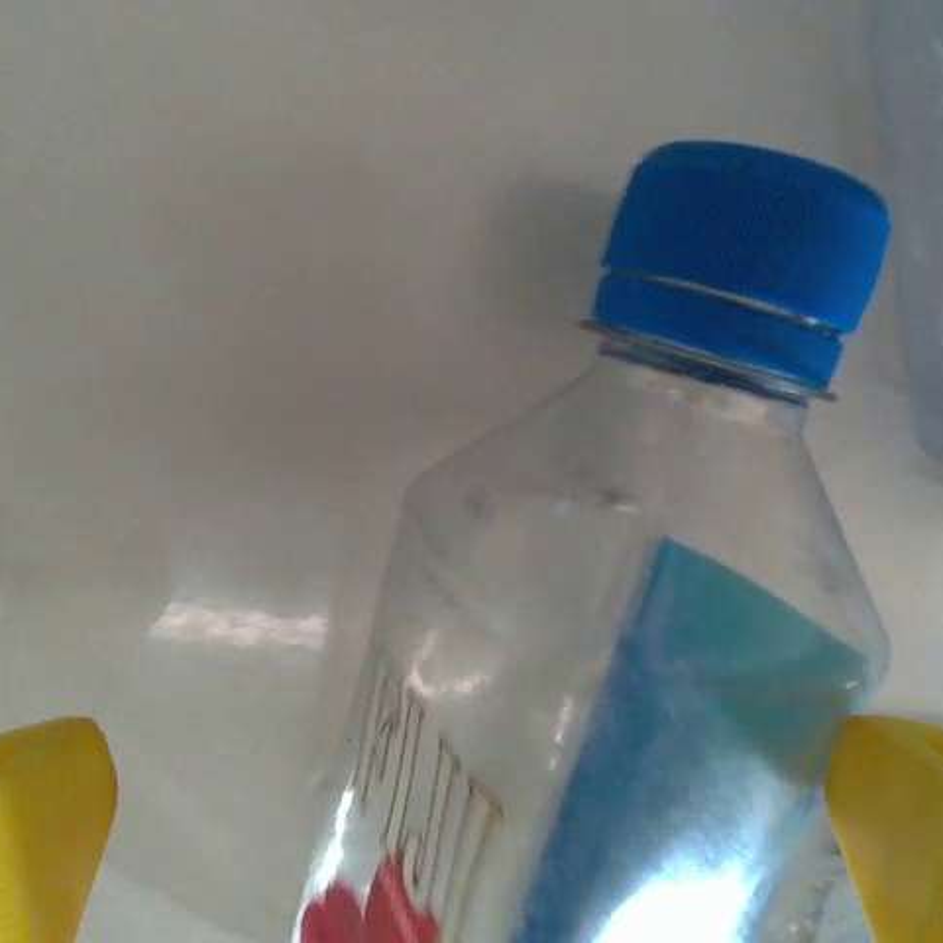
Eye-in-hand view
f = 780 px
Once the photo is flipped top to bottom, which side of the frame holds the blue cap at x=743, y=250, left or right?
Right
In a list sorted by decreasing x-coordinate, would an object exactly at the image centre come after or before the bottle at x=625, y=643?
After
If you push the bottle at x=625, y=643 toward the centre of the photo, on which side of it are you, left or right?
Right
